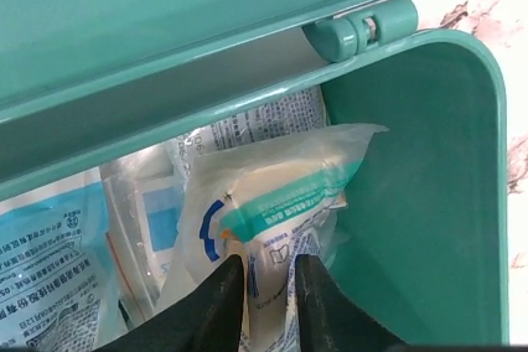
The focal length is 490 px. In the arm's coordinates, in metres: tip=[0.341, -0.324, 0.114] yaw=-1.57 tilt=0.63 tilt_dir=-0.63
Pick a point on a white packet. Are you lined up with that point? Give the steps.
White packet: at (259, 203)
Going straight down, the gripper lands at: (269, 265)
Gap right in the picture ≈ -0.005 m
Gap up in the picture ≈ 0.023 m
Picture right, in the arm's axes = (cos(yaw), sin(yaw)) = (cos(-1.57), sin(-1.57)) = (0.001, -1.000)
Picture up, in the arm's axes = (-sin(yaw), cos(yaw)) = (1.000, 0.001)
Move = gap right × picture right + gap up × picture up = -0.005 × (0.001, -1.000) + 0.023 × (1.000, 0.001) = (0.023, 0.005) m
Target = tip + move = (0.341, -0.324) + (0.023, 0.005) = (0.364, -0.319) m
Length of the move = √(0.023² + 0.005²) = 0.024 m
Lined up (within 0.02 m)? 0.024 ≥ 0.02, so no
